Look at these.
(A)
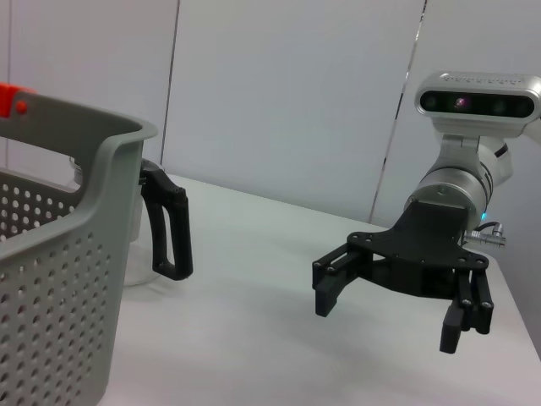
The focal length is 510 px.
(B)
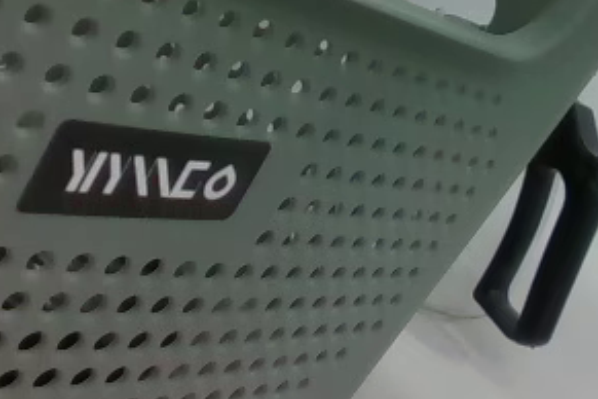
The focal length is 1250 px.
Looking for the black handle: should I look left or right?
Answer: Right.
